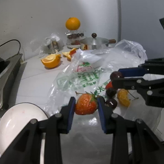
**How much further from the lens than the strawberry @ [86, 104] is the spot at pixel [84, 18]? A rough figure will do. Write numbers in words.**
Forty-five centimetres

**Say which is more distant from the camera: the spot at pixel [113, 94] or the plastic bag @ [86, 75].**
The plastic bag @ [86, 75]

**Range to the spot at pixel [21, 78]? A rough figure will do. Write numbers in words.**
Thirty-three centimetres

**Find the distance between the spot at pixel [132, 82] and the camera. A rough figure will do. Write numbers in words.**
Eleven centimetres

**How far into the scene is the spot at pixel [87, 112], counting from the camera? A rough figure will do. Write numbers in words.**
Eleven centimetres

